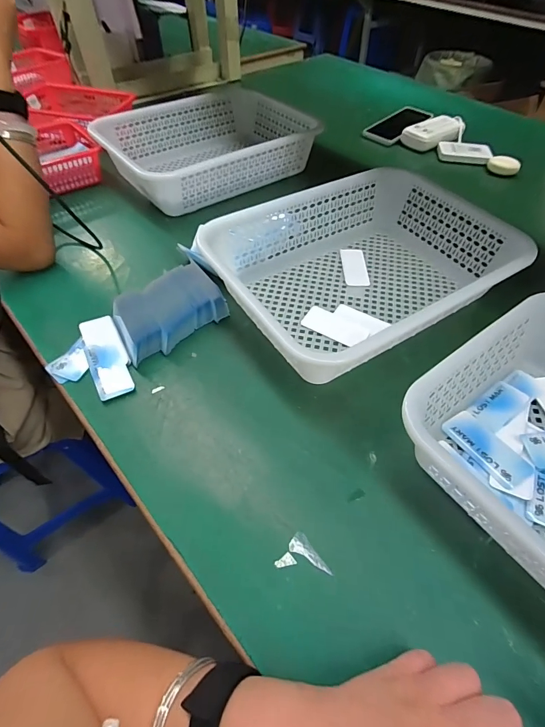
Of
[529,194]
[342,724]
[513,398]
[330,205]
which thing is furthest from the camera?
[529,194]

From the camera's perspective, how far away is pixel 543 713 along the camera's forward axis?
24.1 centimetres

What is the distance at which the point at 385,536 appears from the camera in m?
0.311

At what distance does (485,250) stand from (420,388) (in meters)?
0.309

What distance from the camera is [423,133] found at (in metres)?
0.797

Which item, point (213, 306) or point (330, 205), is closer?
point (213, 306)

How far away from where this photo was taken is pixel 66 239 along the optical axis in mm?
596

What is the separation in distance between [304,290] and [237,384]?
18.2 centimetres

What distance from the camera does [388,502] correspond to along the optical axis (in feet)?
1.082

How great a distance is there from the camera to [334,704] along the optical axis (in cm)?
19.7

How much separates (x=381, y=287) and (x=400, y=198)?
16.9 cm

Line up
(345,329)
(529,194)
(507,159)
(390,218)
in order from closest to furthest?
(345,329)
(390,218)
(507,159)
(529,194)

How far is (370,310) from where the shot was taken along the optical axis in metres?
0.486

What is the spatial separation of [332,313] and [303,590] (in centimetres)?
31.8

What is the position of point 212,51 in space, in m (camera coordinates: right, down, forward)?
(-0.182, -0.949, 1.168)

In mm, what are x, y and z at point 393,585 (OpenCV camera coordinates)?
(98, 180, 286)

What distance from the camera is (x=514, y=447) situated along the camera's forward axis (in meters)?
0.350

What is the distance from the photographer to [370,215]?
0.599m

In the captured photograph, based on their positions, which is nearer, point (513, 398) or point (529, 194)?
point (513, 398)

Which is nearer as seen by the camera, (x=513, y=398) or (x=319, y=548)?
(x=319, y=548)

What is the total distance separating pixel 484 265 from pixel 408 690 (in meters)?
0.495

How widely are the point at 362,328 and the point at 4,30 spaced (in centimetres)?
54.1

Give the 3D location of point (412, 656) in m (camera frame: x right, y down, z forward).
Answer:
(0.093, 0.194, 0.232)
